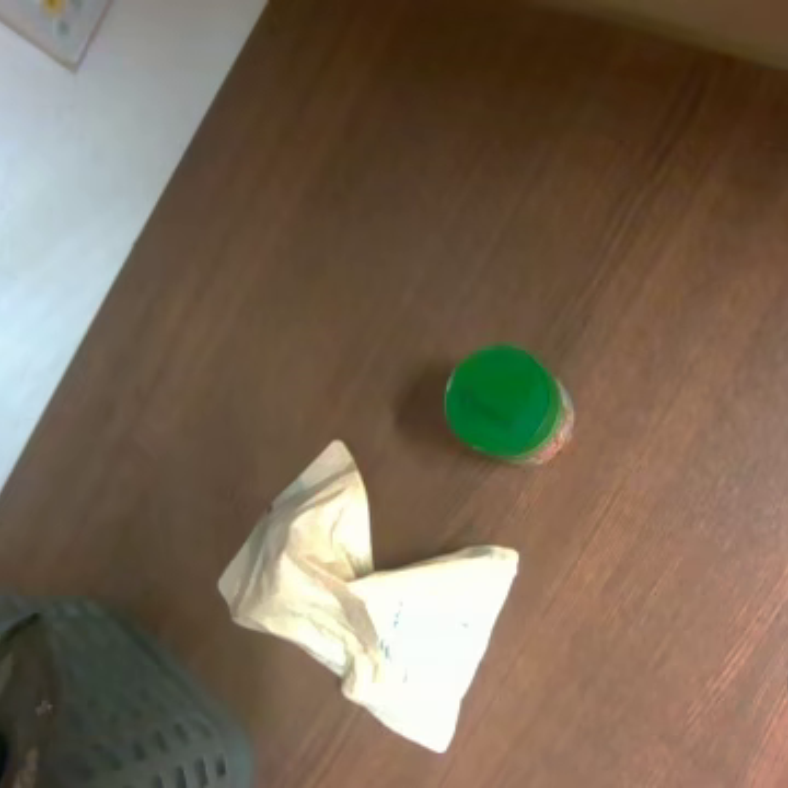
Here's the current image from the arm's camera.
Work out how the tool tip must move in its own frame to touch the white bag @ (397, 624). 2.4cm to the left, 25.3cm down and 28.0cm forward
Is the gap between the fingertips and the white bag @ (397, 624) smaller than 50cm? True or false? True
